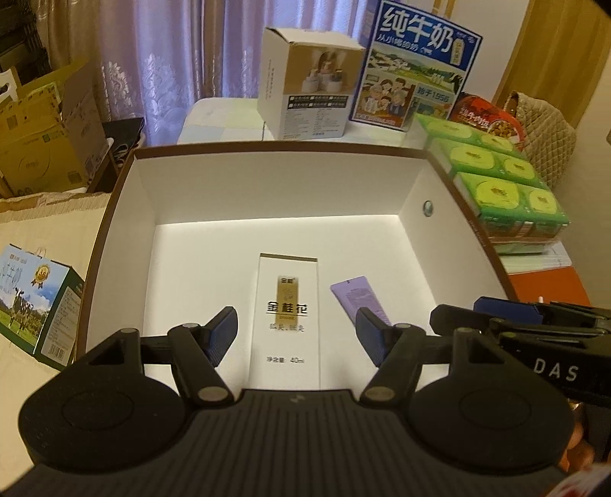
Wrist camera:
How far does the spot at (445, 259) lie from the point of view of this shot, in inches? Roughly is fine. ~12 inches
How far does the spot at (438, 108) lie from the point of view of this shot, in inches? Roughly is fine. ~20 inches
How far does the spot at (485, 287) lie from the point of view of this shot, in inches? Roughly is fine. ~9 inches
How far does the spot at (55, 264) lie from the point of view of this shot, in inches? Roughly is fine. ~17 inches
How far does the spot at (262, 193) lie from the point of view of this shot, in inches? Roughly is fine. ~13 inches
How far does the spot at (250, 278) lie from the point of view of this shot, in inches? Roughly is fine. ~12 inches
